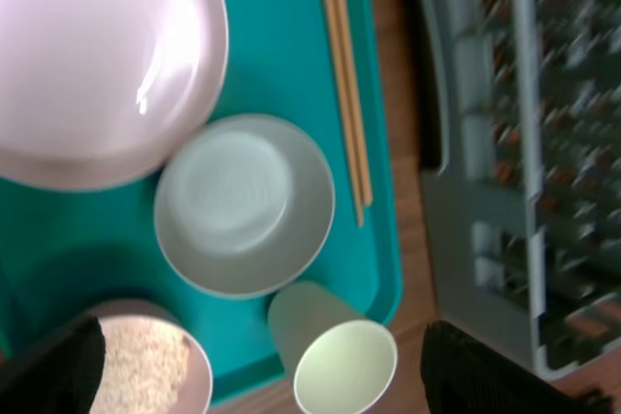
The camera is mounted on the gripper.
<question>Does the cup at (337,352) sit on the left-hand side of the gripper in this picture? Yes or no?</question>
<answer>No</answer>
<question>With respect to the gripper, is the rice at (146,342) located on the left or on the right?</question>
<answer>left</answer>
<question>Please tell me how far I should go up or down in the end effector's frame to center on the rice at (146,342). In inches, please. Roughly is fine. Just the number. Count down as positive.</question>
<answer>6</answer>
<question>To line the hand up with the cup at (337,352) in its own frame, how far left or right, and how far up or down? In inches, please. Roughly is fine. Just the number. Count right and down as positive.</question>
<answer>[2, 6]</answer>
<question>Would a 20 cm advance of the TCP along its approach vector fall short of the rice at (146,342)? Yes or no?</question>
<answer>No</answer>
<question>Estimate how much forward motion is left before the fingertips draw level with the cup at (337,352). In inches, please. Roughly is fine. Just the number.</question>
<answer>5</answer>
